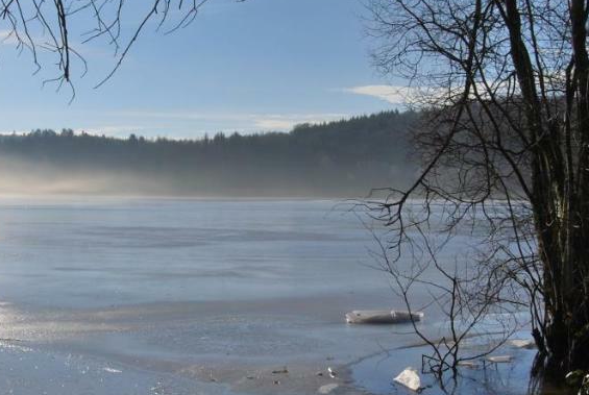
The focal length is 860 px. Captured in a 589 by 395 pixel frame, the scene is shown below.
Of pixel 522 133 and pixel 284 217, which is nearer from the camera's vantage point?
pixel 522 133

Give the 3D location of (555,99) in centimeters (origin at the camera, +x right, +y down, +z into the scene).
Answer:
(278, -104, 968)

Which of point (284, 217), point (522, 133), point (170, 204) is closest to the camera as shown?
point (522, 133)

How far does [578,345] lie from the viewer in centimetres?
991

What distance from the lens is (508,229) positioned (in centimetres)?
1127

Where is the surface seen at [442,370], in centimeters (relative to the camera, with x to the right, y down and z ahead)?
(168, 200, 1005)

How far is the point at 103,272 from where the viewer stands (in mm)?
18089

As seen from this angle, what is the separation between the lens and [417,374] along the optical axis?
32.4 feet

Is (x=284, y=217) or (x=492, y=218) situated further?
(x=284, y=217)

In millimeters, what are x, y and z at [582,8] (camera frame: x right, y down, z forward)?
(2933, -1931, 9313)

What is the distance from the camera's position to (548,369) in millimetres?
10312

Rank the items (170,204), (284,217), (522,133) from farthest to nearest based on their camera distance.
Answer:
(170,204) > (284,217) > (522,133)

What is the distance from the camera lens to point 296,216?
1666 inches

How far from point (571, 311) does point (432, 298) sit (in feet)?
20.3

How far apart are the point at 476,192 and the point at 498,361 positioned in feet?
8.12

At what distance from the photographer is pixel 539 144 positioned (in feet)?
31.6

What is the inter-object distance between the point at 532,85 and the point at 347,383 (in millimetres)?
3756

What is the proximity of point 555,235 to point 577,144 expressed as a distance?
39.7 inches

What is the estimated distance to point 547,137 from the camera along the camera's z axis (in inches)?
363

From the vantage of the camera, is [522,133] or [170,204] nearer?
[522,133]

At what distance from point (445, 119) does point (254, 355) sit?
3.59 m

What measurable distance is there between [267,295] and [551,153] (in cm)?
696

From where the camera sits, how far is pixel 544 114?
9.54 m
